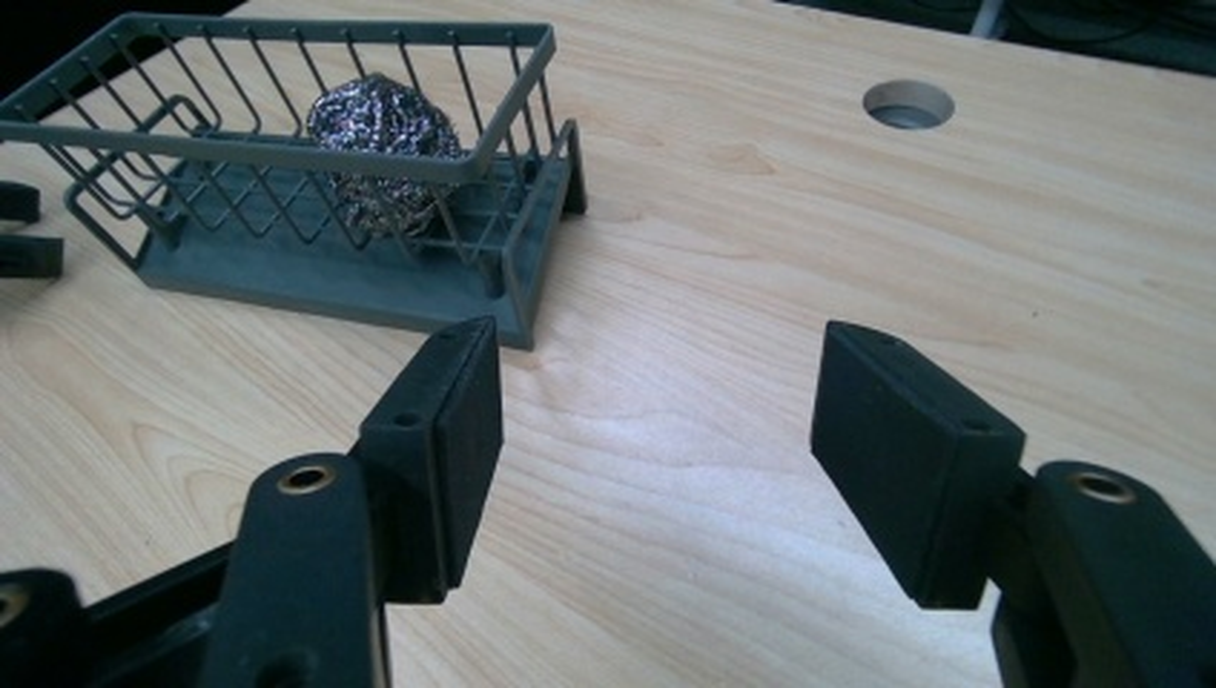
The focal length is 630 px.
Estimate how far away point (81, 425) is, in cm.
28.8
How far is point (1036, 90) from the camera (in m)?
0.35
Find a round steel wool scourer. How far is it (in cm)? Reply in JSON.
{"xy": [374, 116], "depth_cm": 23.5}
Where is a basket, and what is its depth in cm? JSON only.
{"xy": [213, 184], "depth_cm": 29.2}
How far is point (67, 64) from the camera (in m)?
0.28
